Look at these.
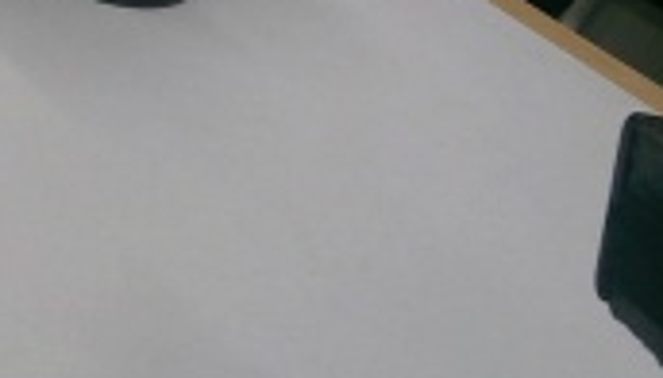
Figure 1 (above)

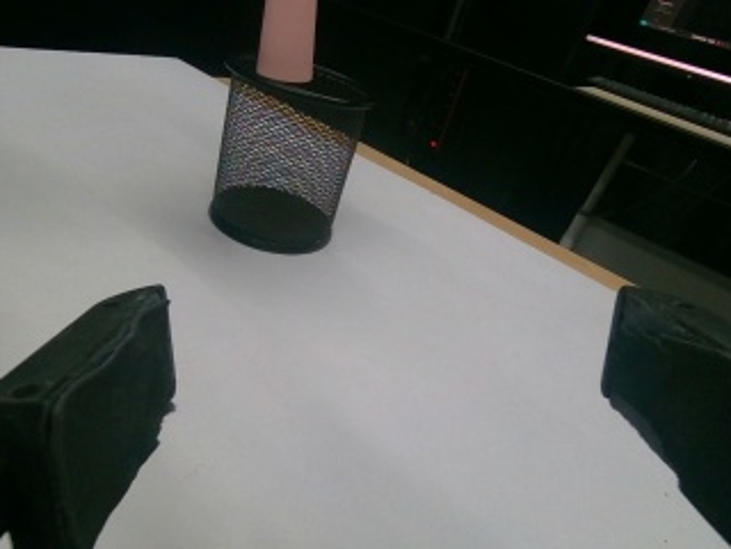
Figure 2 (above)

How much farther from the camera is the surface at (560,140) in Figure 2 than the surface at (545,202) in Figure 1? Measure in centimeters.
129 centimeters
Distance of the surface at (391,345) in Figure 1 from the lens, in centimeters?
23 centimeters
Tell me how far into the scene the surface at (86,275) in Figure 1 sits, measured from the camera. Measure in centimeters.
20 centimeters
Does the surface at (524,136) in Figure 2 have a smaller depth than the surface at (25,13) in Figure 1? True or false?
false
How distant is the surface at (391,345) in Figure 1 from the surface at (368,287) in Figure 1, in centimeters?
2 centimeters
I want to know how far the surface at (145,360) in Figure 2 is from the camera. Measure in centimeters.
8 centimeters
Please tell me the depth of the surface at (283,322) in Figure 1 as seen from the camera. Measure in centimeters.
22 centimeters
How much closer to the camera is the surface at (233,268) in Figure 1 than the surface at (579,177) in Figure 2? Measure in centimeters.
137 centimeters
